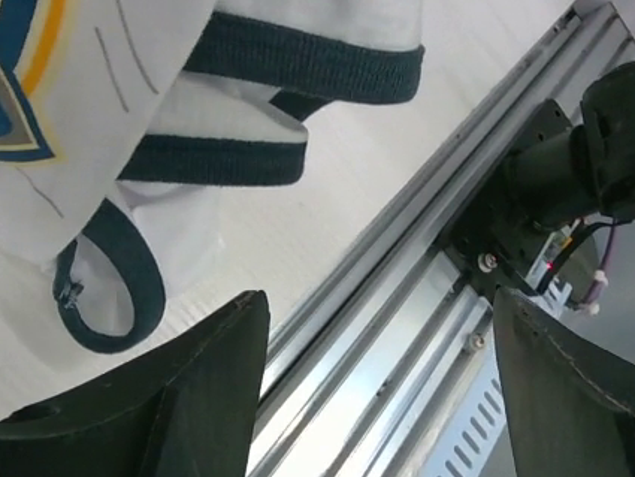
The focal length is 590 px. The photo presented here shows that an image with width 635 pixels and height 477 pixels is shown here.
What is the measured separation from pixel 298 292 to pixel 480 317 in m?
0.135

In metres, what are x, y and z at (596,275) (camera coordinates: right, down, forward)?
(0.227, 0.030, 0.453)

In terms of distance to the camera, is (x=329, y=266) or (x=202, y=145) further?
(x=329, y=266)

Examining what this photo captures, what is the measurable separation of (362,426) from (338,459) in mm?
22

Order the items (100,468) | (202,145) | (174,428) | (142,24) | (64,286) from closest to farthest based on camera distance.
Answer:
(100,468)
(174,428)
(142,24)
(202,145)
(64,286)

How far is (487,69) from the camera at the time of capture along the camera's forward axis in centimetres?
45.6

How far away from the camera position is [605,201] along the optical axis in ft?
1.115

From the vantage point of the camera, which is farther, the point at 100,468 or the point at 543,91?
the point at 543,91

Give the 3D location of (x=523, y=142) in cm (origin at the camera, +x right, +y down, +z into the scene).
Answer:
(16.1, -7.5, 44.1)

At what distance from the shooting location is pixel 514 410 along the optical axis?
0.404 feet

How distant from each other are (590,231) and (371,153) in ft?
0.674

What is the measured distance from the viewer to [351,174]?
0.356 metres

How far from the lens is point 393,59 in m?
0.129

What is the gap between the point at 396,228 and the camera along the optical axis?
1.210 ft

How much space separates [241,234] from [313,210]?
4.8cm

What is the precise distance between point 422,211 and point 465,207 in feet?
0.105

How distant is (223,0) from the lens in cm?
11.8

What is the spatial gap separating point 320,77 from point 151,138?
42 mm

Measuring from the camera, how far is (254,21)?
0.398 feet

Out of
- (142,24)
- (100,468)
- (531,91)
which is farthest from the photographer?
(531,91)

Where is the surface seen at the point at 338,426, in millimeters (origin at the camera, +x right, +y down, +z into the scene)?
(11, 100, 310)

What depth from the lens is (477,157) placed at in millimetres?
421
